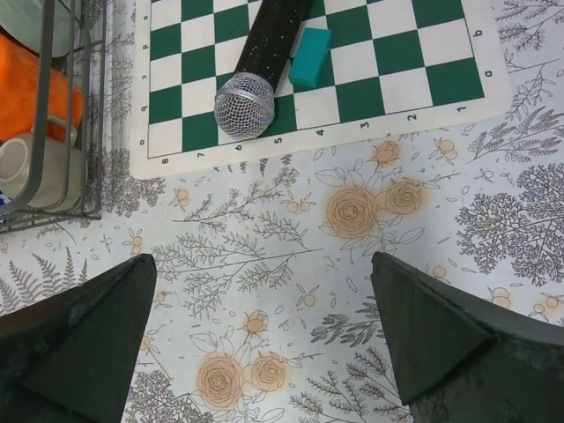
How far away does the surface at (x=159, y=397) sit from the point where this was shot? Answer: Approximately 0.311 meters.
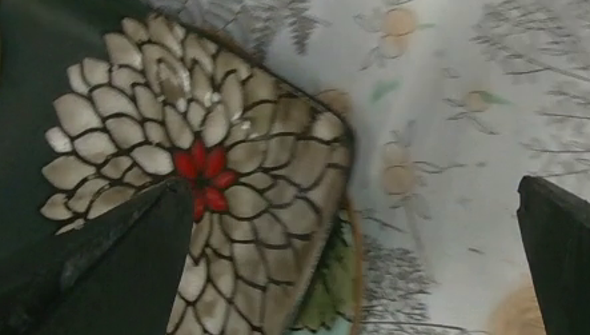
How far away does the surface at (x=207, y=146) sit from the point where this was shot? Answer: Approximately 0.220 meters.
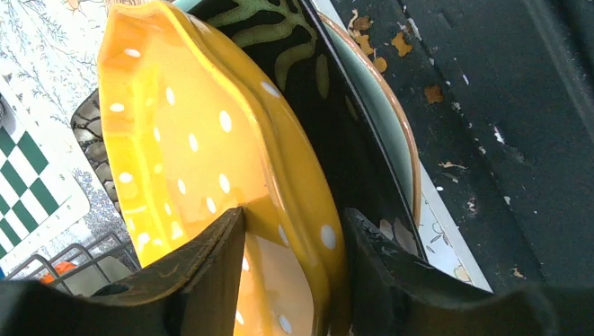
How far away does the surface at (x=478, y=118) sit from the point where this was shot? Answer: Approximately 0.166 meters.
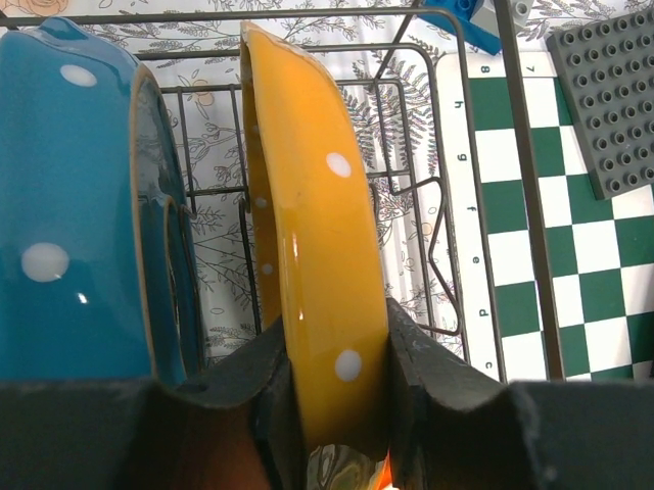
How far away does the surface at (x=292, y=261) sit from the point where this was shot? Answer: Approximately 0.095 meters.
